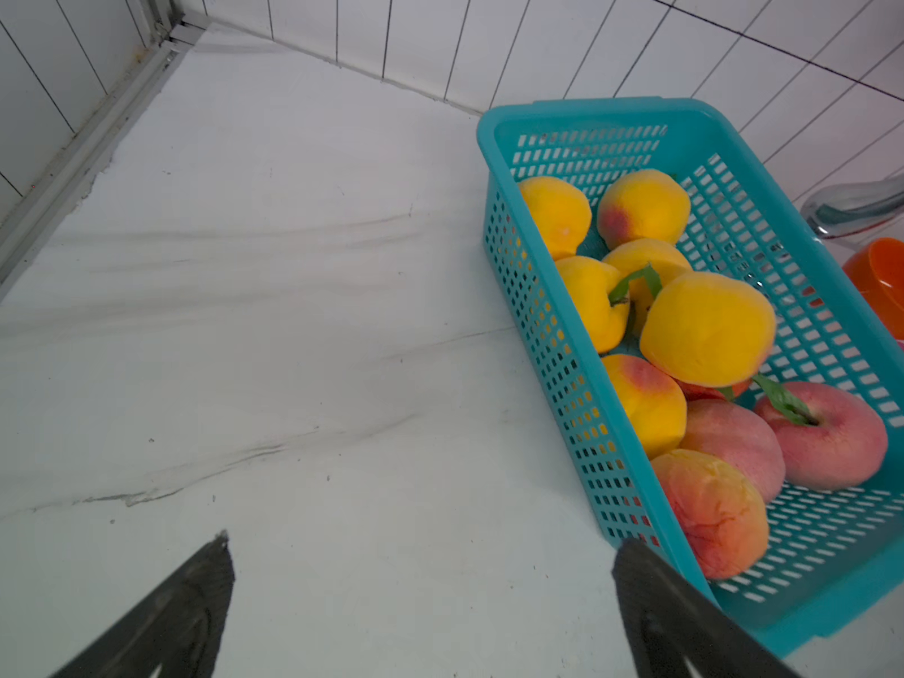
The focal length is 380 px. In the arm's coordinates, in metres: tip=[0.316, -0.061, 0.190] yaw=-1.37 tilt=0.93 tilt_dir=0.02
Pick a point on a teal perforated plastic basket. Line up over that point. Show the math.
Teal perforated plastic basket: pixel (850, 540)
Where the gripper would land: (348, 538)
Error right in the image ~ 0.289 m
Error up in the image ~ -0.003 m
Image right, in the arm's axes = (cos(yaw), sin(yaw)) = (cos(-1.37), sin(-1.37)) = (0.199, -0.980)
Image up, in the arm's axes = (-sin(yaw), cos(yaw)) = (0.980, 0.199)
Move = error right * image right + error up * image up = 0.289 * (0.199, -0.980) + (-0.003) * (0.980, 0.199) = (0.055, -0.284) m
Target = tip + move = (0.316, -0.061) + (0.055, -0.284) = (0.371, -0.345) m
Distance to move = sqrt(0.055**2 + (-0.284)**2) = 0.289 m
Lined up to begin with (within 0.02 m)? 0.289 >= 0.02, so no
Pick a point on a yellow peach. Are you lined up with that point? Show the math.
Yellow peach: pixel (651, 394)
Where the gripper would land: (348, 538)
Error right in the image ~ 0.189 m
Error up in the image ~ 0.081 m
Image right, in the arm's axes = (cos(yaw), sin(yaw)) = (cos(-1.37), sin(-1.37)) = (0.199, -0.980)
Image up, in the arm's axes = (-sin(yaw), cos(yaw)) = (0.980, 0.199)
Move = error right * image right + error up * image up = 0.189 * (0.199, -0.980) + 0.081 * (0.980, 0.199) = (0.117, -0.169) m
Target = tip + move = (0.316, -0.061) + (0.117, -0.169) = (0.433, -0.230) m
Distance to move = sqrt(0.117**2 + (-0.169)**2) = 0.206 m
Lined up (within 0.02 m)? 0.206 >= 0.02, so no
